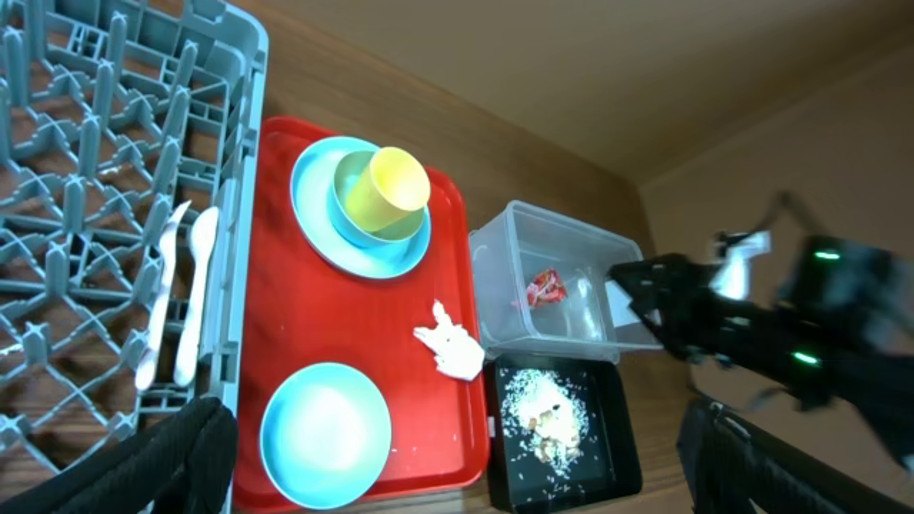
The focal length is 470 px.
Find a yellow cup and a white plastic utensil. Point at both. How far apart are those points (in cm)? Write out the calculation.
Yellow cup: at (392, 190), depth ≈ 48.5 cm
White plastic utensil: at (207, 222), depth ≈ 40.2 cm
Offset across the image ≈ 15.4 cm
Depth offset = 48.5 - 40.2 = 8.3 cm
Straight-line distance = √(offset across the image² + depth offset²) = √(15.4² + 8.3²) = 17.5 cm
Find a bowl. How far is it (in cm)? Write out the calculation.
Pixel: (324, 427)
Edges: (260, 436), (390, 436)
Apparent size = 390 - 260 = 130 px
Physical size ≈ 11.2 cm
Distance = focal length · physical size / apparent size = 470 · 11.2 / 130 = 40.5 cm
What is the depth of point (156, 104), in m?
0.440
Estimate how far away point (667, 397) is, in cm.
84.7
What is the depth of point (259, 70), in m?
0.429
